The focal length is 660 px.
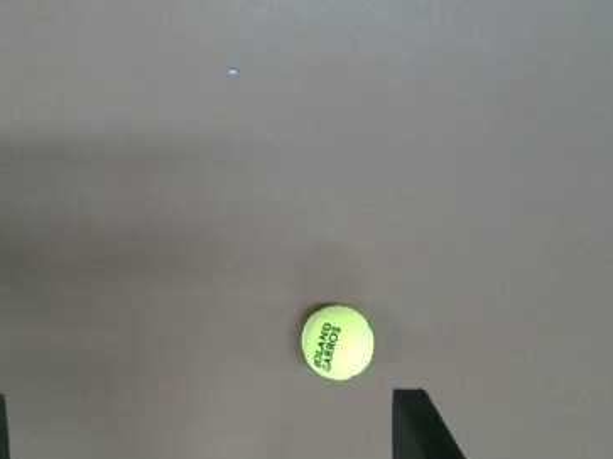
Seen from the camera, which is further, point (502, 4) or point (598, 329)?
point (598, 329)

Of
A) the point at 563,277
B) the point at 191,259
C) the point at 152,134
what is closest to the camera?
the point at 152,134

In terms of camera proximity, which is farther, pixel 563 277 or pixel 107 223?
pixel 563 277

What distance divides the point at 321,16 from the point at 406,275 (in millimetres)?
268

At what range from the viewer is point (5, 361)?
64.6 cm

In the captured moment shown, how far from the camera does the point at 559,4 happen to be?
61.5 centimetres

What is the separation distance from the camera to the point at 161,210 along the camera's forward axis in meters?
0.622

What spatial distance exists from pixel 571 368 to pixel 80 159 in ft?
1.786

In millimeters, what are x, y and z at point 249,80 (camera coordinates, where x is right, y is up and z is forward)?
(-54, 140, 598)

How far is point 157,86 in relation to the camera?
1.934 feet

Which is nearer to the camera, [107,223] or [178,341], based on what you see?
[107,223]

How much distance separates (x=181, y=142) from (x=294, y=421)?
31.3 centimetres

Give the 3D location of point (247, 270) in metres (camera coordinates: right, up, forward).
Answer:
(-0.059, -0.040, 0.650)

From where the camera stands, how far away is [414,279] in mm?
674

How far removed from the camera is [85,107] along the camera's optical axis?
1.923ft

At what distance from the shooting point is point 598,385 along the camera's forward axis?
0.732m

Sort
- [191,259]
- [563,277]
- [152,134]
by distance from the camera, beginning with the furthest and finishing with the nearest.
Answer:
[563,277], [191,259], [152,134]

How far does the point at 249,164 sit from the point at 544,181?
29.0 cm

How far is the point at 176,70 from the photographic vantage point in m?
0.587

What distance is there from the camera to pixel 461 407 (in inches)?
28.37

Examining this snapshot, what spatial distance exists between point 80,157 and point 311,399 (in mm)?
339

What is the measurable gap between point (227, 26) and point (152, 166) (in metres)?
0.149

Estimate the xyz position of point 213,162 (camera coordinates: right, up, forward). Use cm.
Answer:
(-8.9, 6.4, 61.6)
